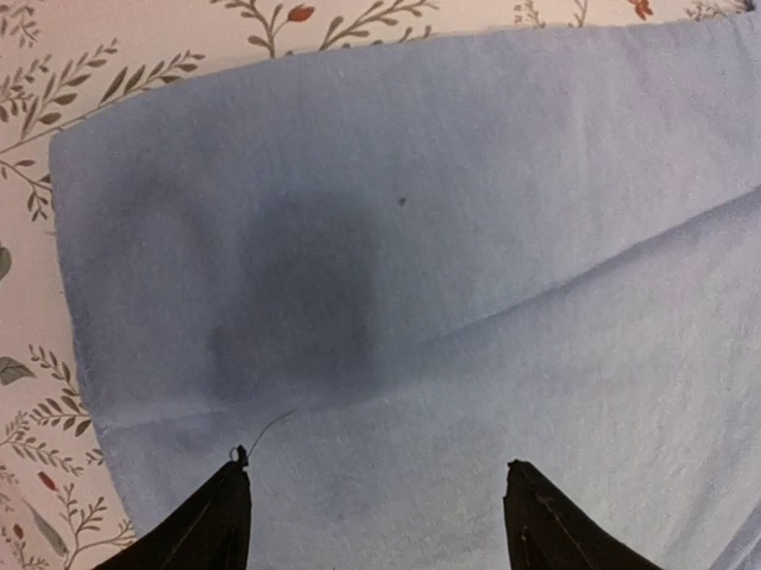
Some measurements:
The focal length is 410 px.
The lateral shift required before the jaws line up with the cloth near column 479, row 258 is 1.3 in to the right.
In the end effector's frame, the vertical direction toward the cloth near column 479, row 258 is up.
